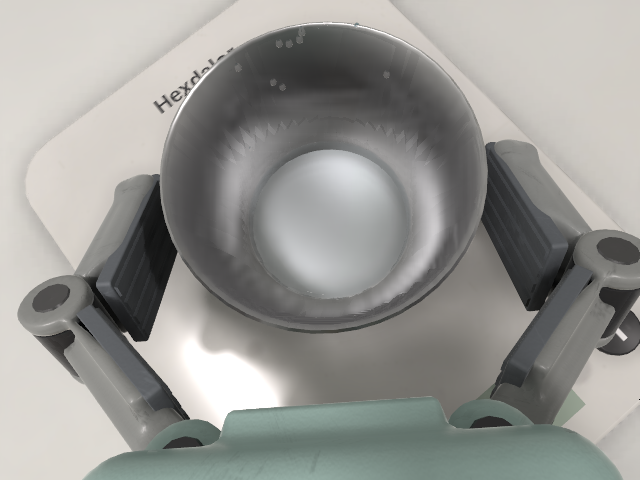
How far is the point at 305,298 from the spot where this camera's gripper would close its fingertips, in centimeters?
3.8

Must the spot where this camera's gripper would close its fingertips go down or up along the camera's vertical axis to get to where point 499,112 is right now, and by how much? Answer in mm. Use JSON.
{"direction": "up", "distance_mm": 34}

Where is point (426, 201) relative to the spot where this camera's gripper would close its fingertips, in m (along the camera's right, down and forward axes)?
(0.033, 0.004, 0.002)

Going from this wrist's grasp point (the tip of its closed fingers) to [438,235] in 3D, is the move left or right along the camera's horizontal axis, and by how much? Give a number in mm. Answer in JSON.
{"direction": "right", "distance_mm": 32}

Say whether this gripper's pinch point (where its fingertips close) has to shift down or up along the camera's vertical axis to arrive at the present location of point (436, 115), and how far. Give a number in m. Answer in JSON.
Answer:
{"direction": "up", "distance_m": 0.018}

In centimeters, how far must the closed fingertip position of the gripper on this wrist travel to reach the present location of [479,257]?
6.5

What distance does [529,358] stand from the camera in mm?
75

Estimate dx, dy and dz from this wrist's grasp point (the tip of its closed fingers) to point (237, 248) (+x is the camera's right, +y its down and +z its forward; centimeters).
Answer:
(-2.8, 1.9, 0.4)

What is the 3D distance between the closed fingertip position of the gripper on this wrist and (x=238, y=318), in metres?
0.060

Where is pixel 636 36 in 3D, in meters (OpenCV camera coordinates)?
(0.140, -0.090, 0.190)

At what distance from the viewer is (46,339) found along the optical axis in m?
0.093

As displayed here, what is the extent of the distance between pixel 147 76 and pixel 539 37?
0.569 feet

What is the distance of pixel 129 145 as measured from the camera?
175 mm

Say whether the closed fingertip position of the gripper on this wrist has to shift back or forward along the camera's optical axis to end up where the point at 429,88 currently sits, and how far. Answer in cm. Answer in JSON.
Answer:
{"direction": "back", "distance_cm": 2.2}

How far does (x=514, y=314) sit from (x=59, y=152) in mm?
189

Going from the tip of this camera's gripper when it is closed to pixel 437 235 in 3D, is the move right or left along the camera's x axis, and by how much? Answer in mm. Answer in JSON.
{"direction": "right", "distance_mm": 32}

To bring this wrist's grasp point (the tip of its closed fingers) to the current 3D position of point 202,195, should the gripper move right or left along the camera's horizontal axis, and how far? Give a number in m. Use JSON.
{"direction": "left", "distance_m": 0.035}

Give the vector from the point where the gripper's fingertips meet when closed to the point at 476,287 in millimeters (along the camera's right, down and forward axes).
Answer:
(56, 33, 20)

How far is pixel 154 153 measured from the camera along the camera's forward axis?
0.568 feet

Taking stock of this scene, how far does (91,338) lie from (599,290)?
103 millimetres
